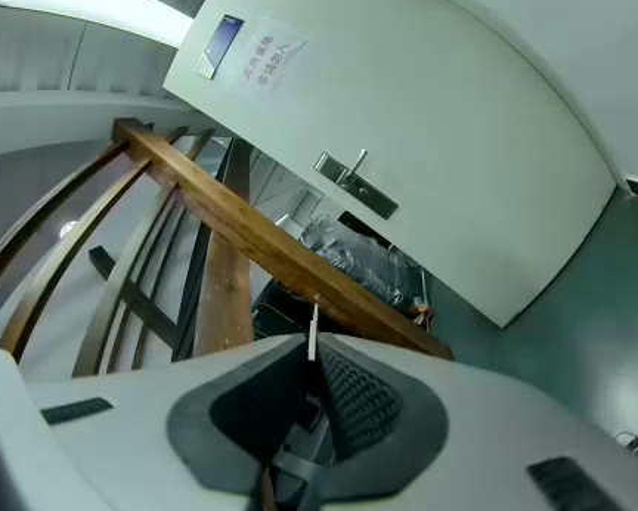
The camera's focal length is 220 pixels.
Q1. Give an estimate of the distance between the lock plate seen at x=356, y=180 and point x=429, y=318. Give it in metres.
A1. 1.199m

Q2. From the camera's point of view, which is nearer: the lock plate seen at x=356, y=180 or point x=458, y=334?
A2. the lock plate seen at x=356, y=180

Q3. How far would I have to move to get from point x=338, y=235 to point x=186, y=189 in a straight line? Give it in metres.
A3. 1.108m

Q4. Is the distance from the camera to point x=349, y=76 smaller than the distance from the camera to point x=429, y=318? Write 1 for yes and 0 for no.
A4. 1

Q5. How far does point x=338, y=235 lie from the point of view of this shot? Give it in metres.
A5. 1.708m

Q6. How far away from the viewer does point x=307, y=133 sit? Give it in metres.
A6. 0.752m

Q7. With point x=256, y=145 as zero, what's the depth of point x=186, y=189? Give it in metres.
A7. 0.152m

